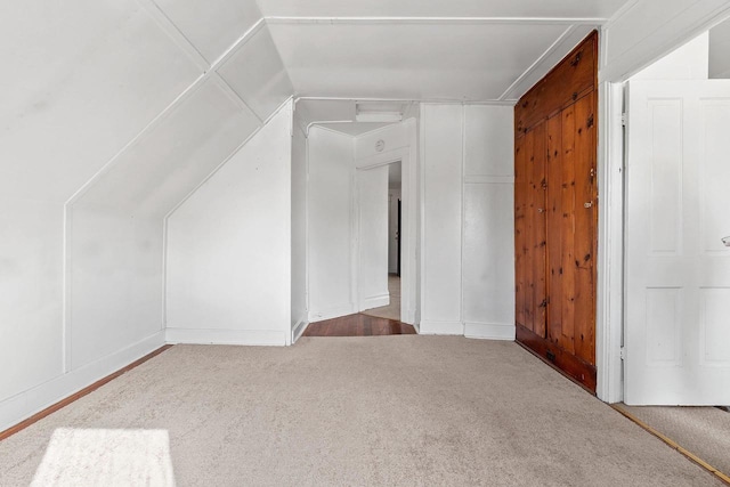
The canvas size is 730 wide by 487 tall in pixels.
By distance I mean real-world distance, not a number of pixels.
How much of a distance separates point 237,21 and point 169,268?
2124 millimetres

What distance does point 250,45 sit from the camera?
6.71 feet

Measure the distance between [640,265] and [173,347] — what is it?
11.1 feet

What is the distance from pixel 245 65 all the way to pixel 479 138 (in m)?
2.17

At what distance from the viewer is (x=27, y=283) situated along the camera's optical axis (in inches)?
68.2

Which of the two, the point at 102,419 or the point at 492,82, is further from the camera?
the point at 492,82

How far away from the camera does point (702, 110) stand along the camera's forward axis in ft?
6.09

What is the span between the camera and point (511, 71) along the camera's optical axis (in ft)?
8.57

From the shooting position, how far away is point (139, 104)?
5.85ft

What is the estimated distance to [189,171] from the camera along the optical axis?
2684 mm

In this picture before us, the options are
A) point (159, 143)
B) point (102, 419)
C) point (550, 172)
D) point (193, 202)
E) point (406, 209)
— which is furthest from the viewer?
point (406, 209)

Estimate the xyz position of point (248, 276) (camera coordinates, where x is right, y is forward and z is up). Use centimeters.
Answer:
(-103, 298, -29)

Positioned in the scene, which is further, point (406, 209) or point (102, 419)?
point (406, 209)

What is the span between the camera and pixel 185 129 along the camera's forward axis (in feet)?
7.32

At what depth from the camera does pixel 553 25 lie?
2.02 metres

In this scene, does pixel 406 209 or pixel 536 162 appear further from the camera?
pixel 406 209

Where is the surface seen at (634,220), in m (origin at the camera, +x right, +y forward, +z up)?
(1.50, 1.87, 0.13)

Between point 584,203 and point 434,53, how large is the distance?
4.59 ft

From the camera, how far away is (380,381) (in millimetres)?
2156

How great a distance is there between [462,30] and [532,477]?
2.32 metres

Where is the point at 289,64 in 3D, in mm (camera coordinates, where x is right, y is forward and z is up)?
(-553, 2461, 1305)

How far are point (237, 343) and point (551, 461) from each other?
8.04ft

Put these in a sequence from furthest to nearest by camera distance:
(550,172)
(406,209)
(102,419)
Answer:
1. (406,209)
2. (550,172)
3. (102,419)
